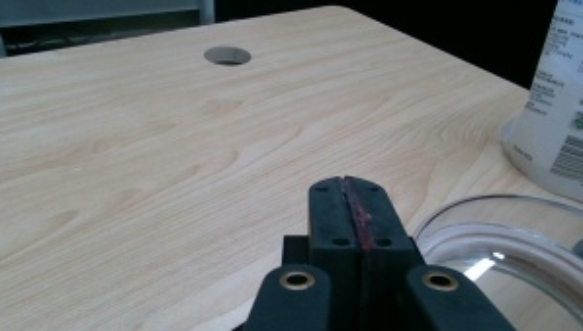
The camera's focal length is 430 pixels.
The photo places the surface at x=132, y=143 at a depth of 32cm.
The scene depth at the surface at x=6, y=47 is 142cm.
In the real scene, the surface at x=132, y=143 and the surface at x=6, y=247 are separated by 11cm, point to point.
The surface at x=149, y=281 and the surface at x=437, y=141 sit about 26cm from each other.
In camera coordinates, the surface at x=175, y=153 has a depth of 31cm.
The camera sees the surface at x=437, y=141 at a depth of 36cm.
